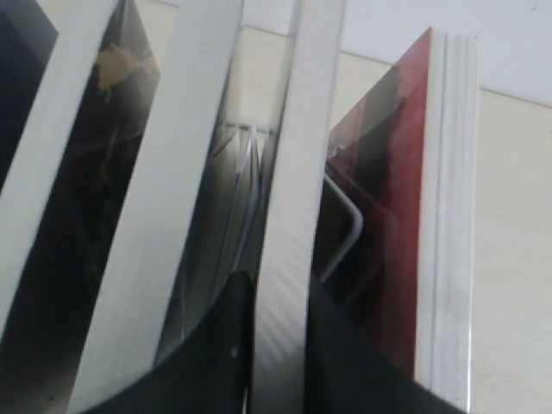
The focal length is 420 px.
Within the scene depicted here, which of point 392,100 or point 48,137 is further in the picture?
point 392,100

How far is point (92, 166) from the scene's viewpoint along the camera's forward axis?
123 mm

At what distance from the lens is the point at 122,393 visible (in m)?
0.063

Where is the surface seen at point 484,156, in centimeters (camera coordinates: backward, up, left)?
(-36.5, 2.8, -17.9)

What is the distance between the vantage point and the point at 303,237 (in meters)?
0.092

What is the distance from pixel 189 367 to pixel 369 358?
0.031 m

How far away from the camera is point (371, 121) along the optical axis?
6.71 inches

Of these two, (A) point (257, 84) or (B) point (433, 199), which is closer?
(B) point (433, 199)

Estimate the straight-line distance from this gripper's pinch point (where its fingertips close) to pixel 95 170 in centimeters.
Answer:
6.4

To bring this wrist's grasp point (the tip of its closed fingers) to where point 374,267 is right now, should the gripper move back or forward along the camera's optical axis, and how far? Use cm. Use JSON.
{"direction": "forward", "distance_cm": 2.3}

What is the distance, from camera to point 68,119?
10.4cm

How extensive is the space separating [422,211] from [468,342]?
0.120 feet

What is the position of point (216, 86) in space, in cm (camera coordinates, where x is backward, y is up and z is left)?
(-10.7, 2.6, 1.5)

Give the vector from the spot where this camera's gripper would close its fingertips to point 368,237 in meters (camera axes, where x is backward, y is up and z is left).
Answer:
(-0.032, 0.014, -0.034)

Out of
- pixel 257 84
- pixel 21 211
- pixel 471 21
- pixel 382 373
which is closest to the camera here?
pixel 382 373

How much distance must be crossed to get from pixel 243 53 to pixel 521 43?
0.210 m

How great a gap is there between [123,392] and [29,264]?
0.164ft

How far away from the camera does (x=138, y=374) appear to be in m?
0.091

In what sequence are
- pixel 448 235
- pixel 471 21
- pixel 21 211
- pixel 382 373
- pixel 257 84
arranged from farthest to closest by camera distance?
pixel 257 84, pixel 471 21, pixel 448 235, pixel 21 211, pixel 382 373

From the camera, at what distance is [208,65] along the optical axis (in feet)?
0.354

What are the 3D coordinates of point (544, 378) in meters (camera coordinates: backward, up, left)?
(-0.331, -0.146, -0.209)

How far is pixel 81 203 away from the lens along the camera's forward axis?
0.394ft

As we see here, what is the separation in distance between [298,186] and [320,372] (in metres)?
0.038

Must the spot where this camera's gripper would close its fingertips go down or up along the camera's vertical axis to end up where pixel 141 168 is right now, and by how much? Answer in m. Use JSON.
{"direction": "up", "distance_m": 0.037}

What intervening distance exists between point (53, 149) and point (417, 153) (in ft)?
0.322

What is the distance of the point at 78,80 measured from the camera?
0.106m
